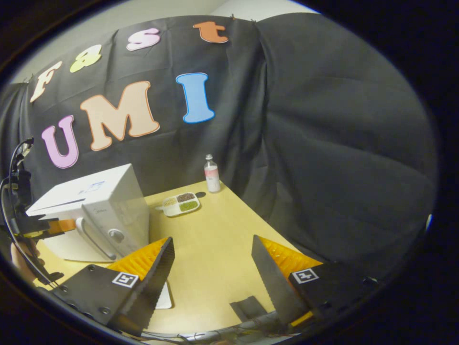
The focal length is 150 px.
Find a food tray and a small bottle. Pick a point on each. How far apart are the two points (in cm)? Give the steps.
Food tray: pixel (180, 203), depth ≈ 66.0 cm
Small bottle: pixel (212, 174), depth ≈ 67.2 cm
Gap across the image ≈ 20.2 cm
Depth gap = 67.2 − 66.0 = 1.2 cm
Straight-line distance = √(gap across the image² + depth gap²) = √(20.2² + 1.2²) = 20.2 cm
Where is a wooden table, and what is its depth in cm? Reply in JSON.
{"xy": [214, 249], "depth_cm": 40.6}
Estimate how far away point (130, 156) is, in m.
0.68
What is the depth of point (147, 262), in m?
0.09
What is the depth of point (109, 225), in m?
0.30
